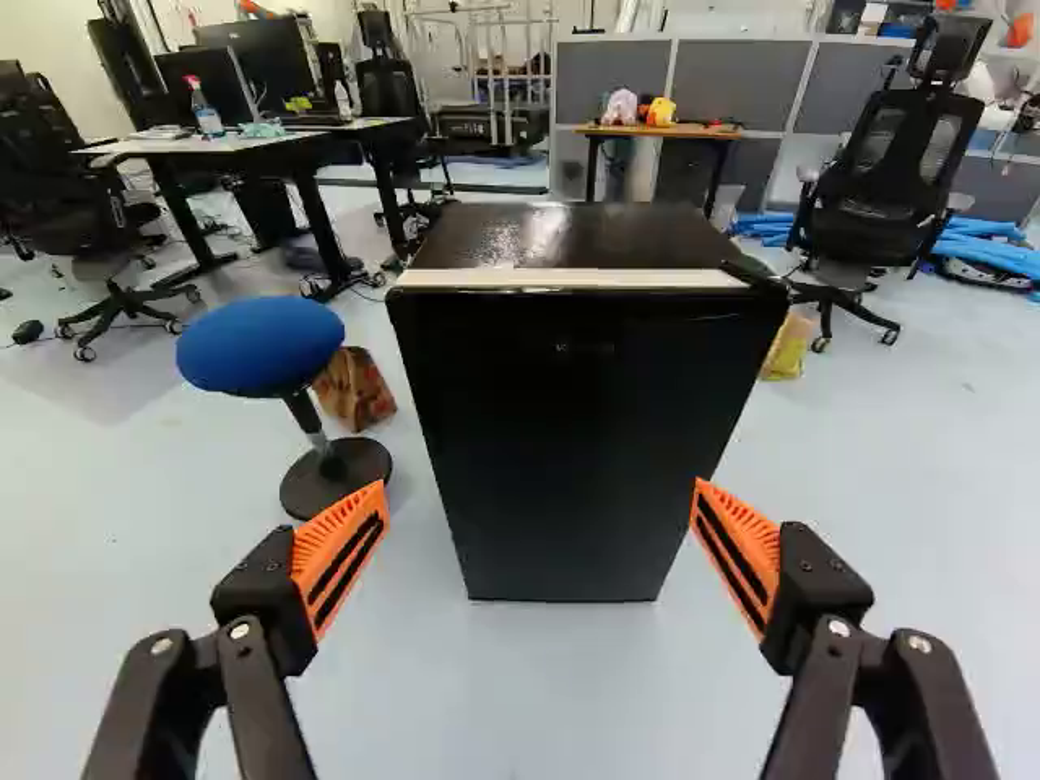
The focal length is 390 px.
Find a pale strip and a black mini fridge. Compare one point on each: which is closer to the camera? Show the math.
Pale strip: at (569, 280), depth ≈ 47.0 cm
Black mini fridge: at (559, 447), depth ≈ 58.5 cm
Depths: 47.0 < 58.5
Closer: pale strip
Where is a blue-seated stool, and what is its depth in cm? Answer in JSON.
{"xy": [259, 346], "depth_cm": 75.3}
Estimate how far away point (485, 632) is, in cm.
89.0
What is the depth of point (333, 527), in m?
0.141
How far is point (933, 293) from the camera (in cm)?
222.1
